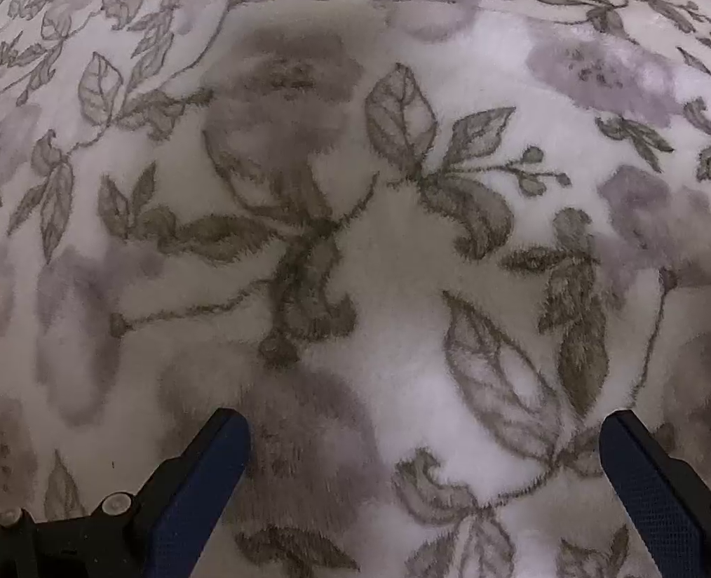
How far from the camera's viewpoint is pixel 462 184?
0.448 feet

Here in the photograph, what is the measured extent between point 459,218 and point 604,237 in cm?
5.2

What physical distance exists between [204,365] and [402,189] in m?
0.09

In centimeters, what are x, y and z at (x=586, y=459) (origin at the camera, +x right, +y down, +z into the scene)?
(7.1, 5.4, 11.3)

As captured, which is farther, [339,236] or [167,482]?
[339,236]

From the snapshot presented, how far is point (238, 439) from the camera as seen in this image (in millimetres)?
110

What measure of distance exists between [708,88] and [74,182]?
28.5cm

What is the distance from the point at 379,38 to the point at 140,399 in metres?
0.16

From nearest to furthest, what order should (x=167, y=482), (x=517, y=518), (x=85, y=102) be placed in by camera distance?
(x=167, y=482)
(x=517, y=518)
(x=85, y=102)

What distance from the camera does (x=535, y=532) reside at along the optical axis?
109 millimetres

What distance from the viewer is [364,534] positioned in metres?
0.11

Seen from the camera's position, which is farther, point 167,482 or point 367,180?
point 367,180

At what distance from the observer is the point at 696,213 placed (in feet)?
0.42

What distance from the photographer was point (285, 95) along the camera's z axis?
14.9cm

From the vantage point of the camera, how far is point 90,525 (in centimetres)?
6.2

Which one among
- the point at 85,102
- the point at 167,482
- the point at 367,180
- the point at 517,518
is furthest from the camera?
the point at 85,102

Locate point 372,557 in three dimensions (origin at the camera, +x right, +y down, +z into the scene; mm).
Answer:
(2, 80, 112)

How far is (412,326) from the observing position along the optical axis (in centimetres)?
12.7

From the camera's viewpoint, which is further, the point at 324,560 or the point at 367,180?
the point at 367,180

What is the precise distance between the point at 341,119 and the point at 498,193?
0.06 metres

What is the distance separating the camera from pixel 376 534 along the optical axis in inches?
4.46

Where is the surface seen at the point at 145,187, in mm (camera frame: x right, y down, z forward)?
(-80, -37, 145)

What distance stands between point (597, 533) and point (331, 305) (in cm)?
11.4
